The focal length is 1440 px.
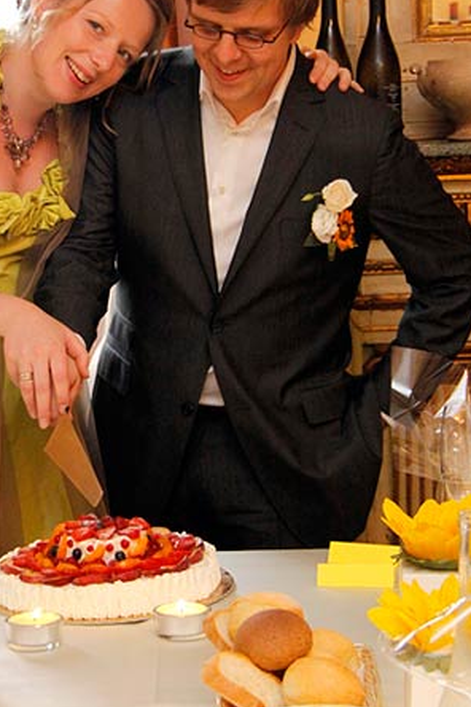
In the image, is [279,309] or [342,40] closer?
[279,309]

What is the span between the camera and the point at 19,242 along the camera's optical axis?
2.37 metres

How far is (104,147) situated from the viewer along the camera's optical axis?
8.02ft

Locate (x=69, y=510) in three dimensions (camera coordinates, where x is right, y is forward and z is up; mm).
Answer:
(-277, 2392, -261)

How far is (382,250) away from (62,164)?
1.05 m

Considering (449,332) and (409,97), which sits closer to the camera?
(449,332)

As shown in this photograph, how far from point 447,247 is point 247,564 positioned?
0.79 meters

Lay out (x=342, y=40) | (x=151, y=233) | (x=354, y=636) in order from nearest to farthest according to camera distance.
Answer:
(x=354, y=636)
(x=151, y=233)
(x=342, y=40)

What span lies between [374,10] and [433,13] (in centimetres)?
26

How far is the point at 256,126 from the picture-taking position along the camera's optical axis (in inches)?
96.5

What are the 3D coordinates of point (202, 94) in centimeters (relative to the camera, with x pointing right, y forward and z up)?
(-6, 246, 44)

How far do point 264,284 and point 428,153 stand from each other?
99 centimetres

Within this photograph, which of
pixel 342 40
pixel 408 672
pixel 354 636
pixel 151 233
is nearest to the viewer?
pixel 408 672

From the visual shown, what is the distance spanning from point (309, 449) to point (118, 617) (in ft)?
2.63

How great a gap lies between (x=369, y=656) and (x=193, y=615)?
0.28 m

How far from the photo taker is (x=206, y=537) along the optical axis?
2530mm

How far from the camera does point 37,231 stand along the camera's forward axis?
2.38 metres

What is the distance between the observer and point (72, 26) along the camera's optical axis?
2.23m

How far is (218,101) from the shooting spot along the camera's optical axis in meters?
2.45

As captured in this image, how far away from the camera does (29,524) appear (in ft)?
7.80

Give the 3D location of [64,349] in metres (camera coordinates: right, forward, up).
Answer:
(-0.25, 2.11, 0.01)

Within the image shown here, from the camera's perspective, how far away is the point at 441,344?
255 centimetres

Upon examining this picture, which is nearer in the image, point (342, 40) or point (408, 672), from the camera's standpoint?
point (408, 672)
